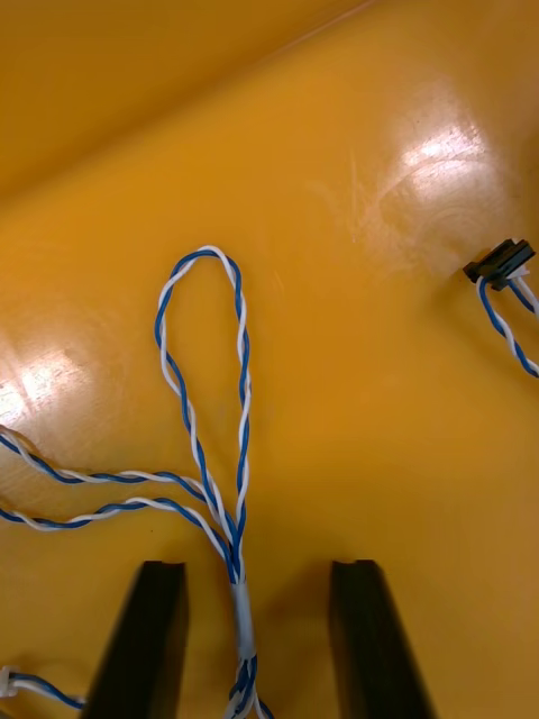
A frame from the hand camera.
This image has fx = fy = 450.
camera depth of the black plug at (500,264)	87mm
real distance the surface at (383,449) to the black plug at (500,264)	46mm
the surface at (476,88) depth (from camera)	95mm
